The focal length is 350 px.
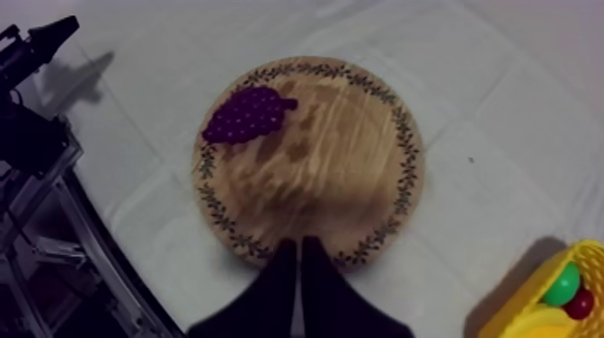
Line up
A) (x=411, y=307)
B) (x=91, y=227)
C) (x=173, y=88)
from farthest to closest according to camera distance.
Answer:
(x=173, y=88) → (x=91, y=227) → (x=411, y=307)

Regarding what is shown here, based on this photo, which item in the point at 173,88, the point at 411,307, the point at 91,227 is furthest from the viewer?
the point at 173,88

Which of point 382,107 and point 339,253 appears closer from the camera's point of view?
point 339,253

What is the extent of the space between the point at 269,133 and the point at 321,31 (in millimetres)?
192

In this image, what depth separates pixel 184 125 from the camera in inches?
19.33

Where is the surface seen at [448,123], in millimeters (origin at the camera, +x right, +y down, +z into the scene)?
(197, -67, 473)

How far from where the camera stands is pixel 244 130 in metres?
0.445

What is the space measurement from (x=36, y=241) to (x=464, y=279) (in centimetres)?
59.3

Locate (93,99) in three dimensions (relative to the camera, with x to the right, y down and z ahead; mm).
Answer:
(-386, -126, 523)

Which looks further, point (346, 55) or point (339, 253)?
point (346, 55)

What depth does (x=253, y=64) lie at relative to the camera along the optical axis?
51.6 cm

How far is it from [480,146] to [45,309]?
0.720 metres

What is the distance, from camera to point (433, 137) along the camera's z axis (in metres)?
0.467

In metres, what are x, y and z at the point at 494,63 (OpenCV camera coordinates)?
(0.302, -0.177, 0.502)

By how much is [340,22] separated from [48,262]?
1.946 ft

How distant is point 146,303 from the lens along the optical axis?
42.1cm

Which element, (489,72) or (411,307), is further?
(489,72)

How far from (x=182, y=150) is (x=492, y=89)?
48.1cm

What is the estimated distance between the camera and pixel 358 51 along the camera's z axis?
51.3 cm

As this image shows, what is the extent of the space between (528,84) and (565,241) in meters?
0.262

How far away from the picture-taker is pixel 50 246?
0.388 metres

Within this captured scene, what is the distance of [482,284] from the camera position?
0.407 metres

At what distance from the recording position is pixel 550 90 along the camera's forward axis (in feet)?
1.594
